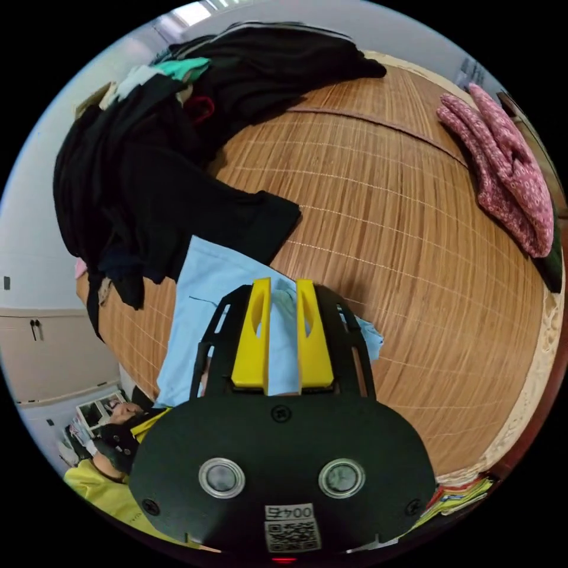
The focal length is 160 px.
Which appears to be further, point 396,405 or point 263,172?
point 263,172

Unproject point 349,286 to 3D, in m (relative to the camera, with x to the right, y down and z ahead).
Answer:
(0.096, -0.001, 0.232)

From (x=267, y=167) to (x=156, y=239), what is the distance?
0.267 m

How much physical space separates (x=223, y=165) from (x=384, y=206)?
0.332 metres

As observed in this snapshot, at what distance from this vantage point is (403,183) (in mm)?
210

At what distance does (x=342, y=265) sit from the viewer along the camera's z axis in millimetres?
235

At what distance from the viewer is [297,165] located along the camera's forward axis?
0.253 metres

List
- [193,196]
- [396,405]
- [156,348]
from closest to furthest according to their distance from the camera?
[396,405] < [193,196] < [156,348]

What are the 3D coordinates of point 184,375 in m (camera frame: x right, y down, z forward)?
(-0.201, 0.175, 0.264)

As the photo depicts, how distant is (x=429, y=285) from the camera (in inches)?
7.95

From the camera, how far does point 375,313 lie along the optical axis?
0.728 ft

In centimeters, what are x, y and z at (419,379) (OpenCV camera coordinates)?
(22.3, 15.2, 19.1)

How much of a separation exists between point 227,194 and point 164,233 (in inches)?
6.06

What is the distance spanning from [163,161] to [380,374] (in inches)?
19.99

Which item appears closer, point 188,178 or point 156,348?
point 188,178

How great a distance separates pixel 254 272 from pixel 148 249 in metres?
0.256

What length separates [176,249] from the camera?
11.17 inches

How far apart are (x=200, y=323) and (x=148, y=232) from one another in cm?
22.5

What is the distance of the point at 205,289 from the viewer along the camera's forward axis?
0.254 m

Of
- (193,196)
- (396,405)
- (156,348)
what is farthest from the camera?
(156,348)

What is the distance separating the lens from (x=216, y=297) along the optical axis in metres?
0.251

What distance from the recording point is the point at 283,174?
0.258 meters

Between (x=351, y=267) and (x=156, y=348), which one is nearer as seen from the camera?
(x=351, y=267)
